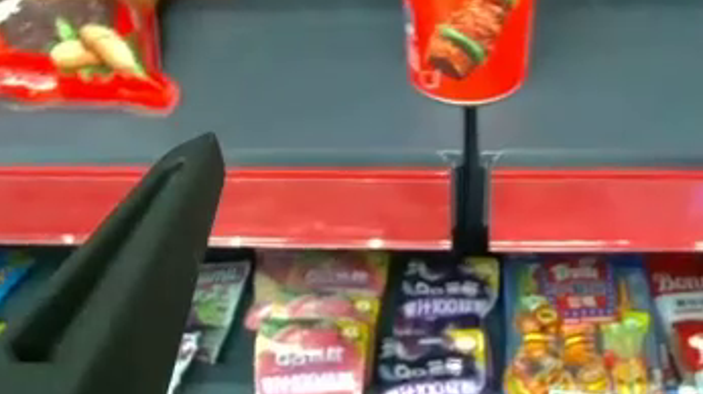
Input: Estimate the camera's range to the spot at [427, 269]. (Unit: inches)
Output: It's 29.7 in away.
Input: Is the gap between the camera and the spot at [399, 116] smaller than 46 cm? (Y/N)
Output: Y
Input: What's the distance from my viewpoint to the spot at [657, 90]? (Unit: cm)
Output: The depth is 33.3 cm.
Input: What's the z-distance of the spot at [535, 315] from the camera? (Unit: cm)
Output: It's about 67.7 cm away.
